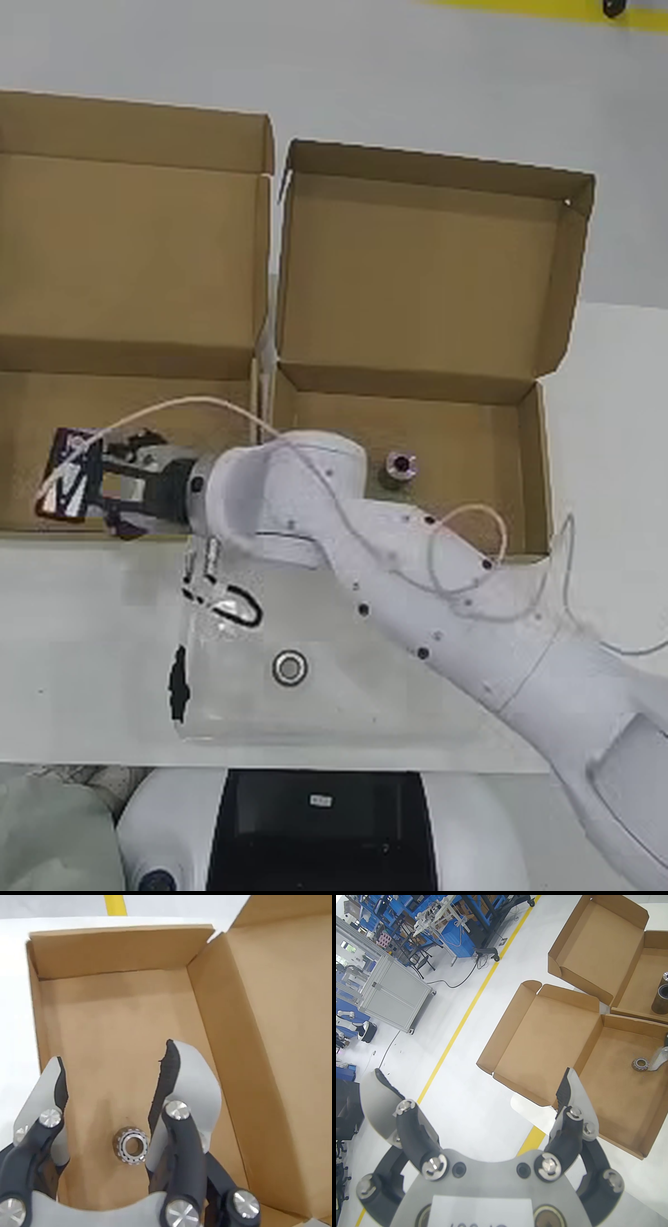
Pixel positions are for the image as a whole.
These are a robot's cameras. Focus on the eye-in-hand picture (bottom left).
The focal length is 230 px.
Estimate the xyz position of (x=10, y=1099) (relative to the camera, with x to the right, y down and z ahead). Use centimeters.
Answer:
(-16.3, 4.2, 21.2)

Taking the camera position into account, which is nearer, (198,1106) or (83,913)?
(198,1106)

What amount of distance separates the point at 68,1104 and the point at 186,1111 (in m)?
0.181

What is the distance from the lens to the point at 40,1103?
0.084m

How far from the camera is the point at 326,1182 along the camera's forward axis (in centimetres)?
23.4

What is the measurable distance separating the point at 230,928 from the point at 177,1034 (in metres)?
0.132

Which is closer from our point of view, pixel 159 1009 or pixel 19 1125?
pixel 19 1125

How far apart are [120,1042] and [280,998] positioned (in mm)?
176

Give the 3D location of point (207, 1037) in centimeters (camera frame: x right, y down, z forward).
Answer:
(4.9, -3.0, 30.8)

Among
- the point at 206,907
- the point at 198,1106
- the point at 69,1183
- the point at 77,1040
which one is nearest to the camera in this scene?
the point at 198,1106

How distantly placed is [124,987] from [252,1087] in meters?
0.187

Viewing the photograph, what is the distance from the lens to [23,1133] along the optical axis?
7.3 centimetres

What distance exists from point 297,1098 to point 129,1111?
0.538ft

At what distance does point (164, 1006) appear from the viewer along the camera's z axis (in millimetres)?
298

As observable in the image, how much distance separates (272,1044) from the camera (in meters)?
0.255

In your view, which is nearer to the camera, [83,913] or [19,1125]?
[19,1125]

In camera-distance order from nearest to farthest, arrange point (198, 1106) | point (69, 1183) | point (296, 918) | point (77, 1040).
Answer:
point (198, 1106) → point (69, 1183) → point (77, 1040) → point (296, 918)

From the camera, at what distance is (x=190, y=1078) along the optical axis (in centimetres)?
9.8

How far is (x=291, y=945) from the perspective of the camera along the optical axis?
0.915 feet

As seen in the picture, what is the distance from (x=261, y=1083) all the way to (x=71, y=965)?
9.50 inches

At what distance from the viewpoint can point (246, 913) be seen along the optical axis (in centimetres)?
26.2

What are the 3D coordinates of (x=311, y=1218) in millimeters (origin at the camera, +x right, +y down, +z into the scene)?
(129, 140, 227)

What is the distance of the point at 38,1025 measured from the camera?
0.192 meters
